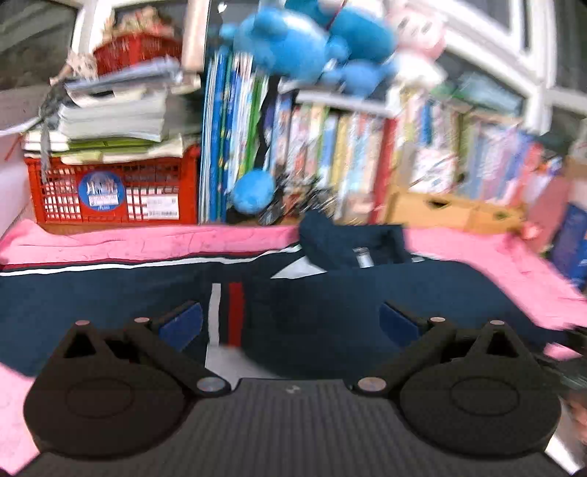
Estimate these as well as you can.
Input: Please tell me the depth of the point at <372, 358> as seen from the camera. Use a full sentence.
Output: The camera sees the point at <372, 358> at a depth of 0.230 m.
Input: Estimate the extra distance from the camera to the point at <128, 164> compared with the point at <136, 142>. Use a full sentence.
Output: Subtracting the depth of the point at <136, 142> from that of the point at <128, 164> gives 0.067 m.
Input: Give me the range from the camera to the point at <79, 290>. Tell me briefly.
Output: The depth of the point at <79, 290> is 0.249 m.
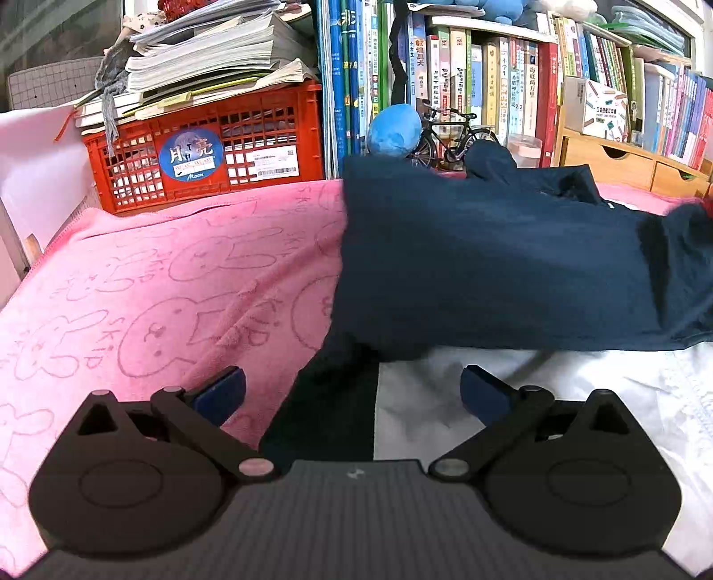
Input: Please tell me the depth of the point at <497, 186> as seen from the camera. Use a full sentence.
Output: The camera sees the point at <497, 186> at a depth of 0.276 m.
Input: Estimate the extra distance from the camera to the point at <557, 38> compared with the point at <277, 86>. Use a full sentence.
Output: Subtracting the depth of the point at <277, 86> from that of the point at <557, 38> gives 0.047 m.
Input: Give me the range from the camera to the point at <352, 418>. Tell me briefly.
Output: The depth of the point at <352, 418> is 0.125 m.
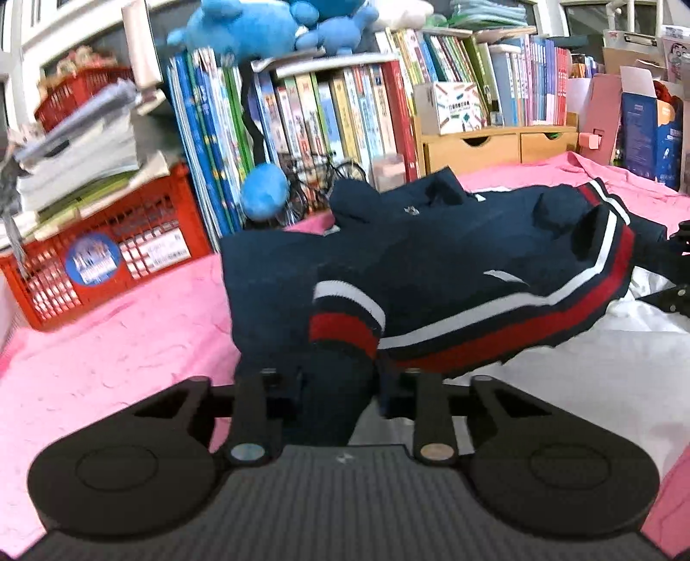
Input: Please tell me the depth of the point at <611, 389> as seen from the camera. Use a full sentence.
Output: The camera sees the point at <611, 389> at a depth of 0.127 m.
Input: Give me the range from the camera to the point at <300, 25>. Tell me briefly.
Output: The depth of the point at <300, 25> is 0.383 m.
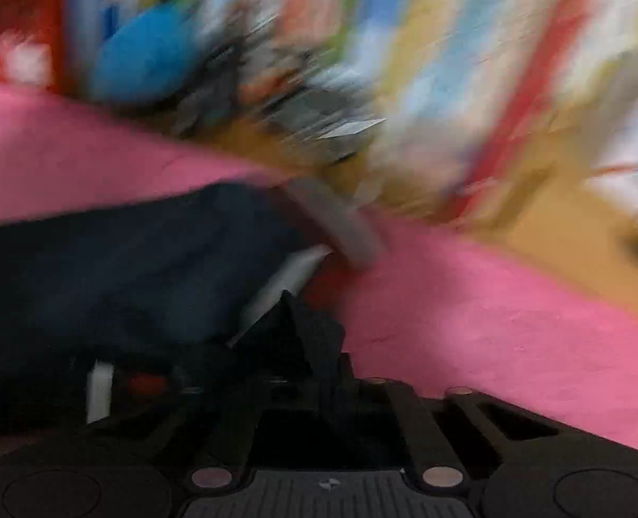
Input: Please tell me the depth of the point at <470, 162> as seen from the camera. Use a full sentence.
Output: The camera sees the point at <470, 162> at a depth of 0.233 m.
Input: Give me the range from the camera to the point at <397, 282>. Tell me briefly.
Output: The depth of the point at <397, 282> is 0.219 m.
